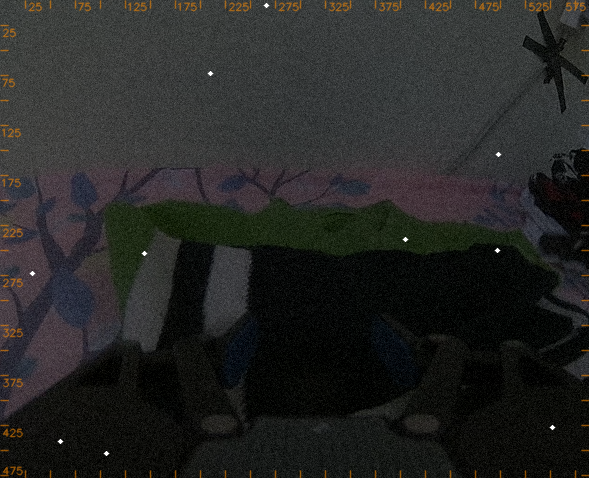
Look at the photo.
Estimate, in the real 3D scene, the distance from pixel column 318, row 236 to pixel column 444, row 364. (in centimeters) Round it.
17
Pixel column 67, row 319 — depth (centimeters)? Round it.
16
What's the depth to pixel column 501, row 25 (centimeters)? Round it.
30
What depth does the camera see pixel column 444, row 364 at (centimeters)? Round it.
8
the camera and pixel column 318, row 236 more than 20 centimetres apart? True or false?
True.
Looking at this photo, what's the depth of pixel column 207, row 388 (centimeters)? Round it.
7
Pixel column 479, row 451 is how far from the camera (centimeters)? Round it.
4
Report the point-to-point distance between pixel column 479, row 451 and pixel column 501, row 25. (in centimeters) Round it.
45
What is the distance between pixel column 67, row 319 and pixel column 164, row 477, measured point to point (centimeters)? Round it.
15
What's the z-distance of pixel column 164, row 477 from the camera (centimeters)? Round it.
4
